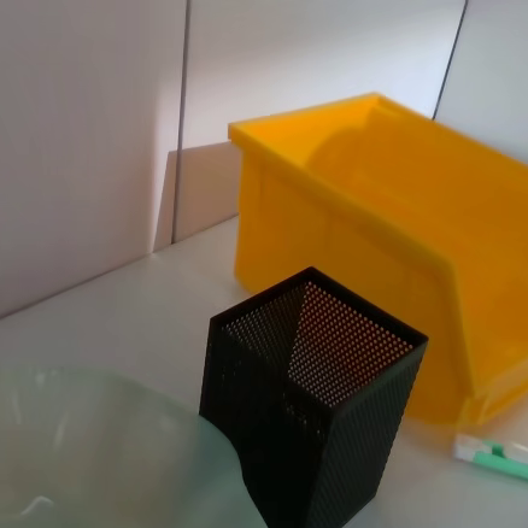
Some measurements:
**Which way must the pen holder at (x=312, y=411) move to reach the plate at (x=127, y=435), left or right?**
left

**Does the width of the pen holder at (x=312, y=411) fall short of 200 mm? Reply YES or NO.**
YES

